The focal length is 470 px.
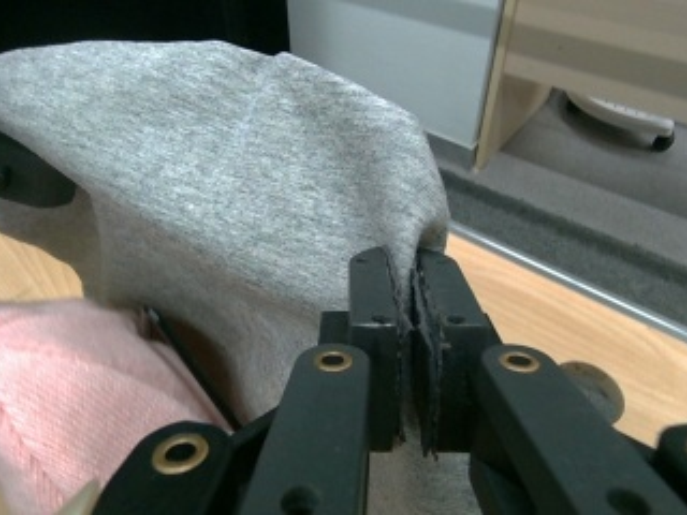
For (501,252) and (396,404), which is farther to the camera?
(501,252)

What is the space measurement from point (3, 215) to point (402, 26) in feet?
4.500

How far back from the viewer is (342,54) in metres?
1.548

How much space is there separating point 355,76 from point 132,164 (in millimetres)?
1559

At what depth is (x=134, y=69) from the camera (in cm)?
13.4

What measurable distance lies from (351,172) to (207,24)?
1.463 metres

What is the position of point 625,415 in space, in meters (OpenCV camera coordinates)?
(0.186, 0.104, 0.300)

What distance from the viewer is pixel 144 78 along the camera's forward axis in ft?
0.439

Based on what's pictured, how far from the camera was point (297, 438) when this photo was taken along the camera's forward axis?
0.181 feet

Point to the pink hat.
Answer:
[24,376]

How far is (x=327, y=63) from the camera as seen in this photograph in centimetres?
161.2

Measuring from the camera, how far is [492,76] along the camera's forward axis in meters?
1.275

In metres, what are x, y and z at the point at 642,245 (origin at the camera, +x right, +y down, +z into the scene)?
(0.803, -0.032, 1.215)

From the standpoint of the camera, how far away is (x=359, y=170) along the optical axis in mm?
118

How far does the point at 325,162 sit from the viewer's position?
0.404ft

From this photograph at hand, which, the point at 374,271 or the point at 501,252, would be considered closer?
the point at 374,271

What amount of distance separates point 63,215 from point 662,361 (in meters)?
0.378

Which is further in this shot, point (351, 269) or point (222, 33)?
point (222, 33)
